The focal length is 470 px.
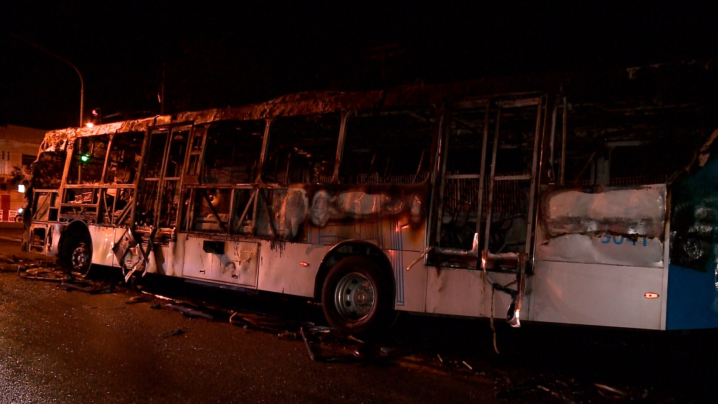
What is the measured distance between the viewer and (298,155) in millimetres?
9281

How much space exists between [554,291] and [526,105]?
6.57ft

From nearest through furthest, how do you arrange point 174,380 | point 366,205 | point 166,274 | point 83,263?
point 174,380 < point 366,205 < point 166,274 < point 83,263

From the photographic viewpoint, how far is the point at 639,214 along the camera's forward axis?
4.42 m

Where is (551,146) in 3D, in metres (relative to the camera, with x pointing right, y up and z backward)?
(2.01, 0.58, -4.94)

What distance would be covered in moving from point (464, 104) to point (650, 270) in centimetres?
256

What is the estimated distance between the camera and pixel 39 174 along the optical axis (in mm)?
10742

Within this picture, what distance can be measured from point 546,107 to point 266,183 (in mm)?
3907

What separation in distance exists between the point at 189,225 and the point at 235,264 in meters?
1.26

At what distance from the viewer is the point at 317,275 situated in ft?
20.3

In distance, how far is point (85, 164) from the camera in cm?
1020

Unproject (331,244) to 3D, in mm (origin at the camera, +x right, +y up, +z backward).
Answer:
(-355, -547, -6125)

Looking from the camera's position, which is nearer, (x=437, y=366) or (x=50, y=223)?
(x=437, y=366)

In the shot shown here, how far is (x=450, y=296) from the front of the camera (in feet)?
17.1

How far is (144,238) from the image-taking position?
8367mm

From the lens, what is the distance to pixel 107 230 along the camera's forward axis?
8.98m

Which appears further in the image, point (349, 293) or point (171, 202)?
point (171, 202)

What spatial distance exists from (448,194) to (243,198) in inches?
124

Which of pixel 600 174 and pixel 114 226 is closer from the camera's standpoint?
pixel 600 174

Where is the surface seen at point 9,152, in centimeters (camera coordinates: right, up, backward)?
(-3040, 431, -4131)

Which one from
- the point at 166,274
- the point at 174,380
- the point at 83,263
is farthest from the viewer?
the point at 83,263

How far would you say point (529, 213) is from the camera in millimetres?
4934

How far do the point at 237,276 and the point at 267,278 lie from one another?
0.60 meters
